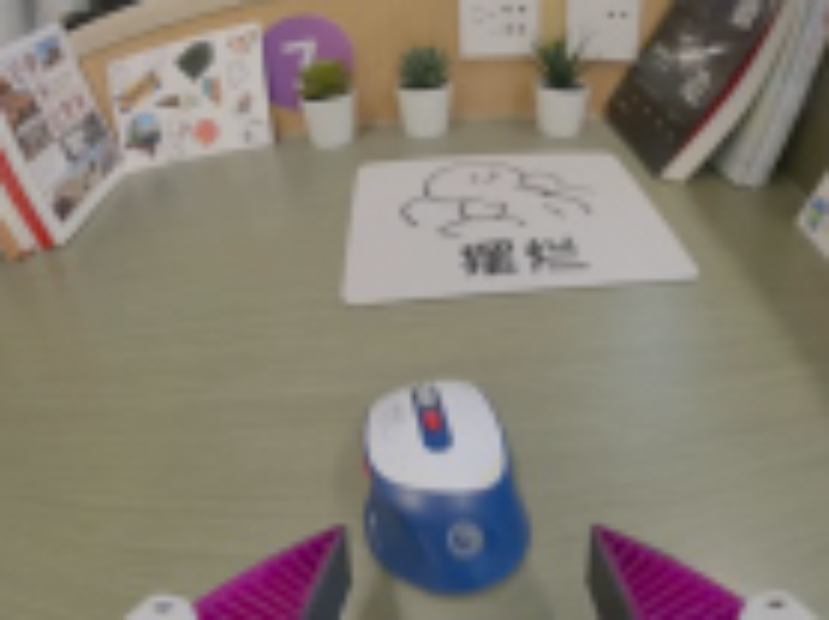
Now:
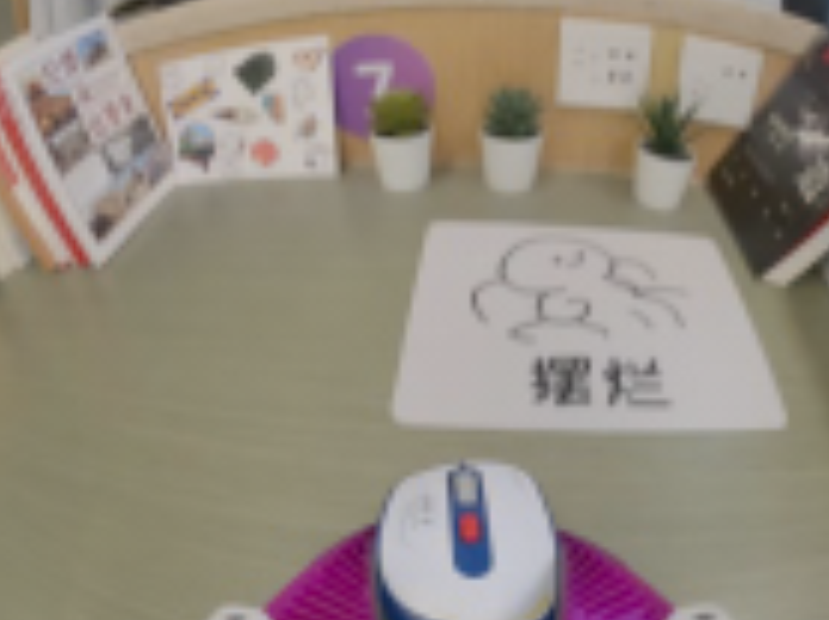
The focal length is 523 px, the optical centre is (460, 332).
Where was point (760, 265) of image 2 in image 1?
[657, 165]
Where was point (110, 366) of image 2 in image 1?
[82, 315]
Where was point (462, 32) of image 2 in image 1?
[374, 6]
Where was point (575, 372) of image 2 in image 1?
[499, 251]
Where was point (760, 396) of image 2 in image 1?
[670, 256]
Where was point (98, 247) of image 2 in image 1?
[61, 226]
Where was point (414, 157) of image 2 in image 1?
[340, 116]
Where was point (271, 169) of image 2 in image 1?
[212, 146]
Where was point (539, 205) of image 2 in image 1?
[454, 144]
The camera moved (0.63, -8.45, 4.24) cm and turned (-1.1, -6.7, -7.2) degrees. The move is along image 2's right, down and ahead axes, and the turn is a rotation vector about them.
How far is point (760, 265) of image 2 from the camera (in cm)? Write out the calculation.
Same point in image 1: (657, 165)
Lens distortion: too large to triangulate
Depth ≈ 39.4 cm
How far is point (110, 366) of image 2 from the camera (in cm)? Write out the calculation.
Same point in image 1: (82, 315)
Lens distortion: too large to triangulate
Depth ≈ 33.9 cm
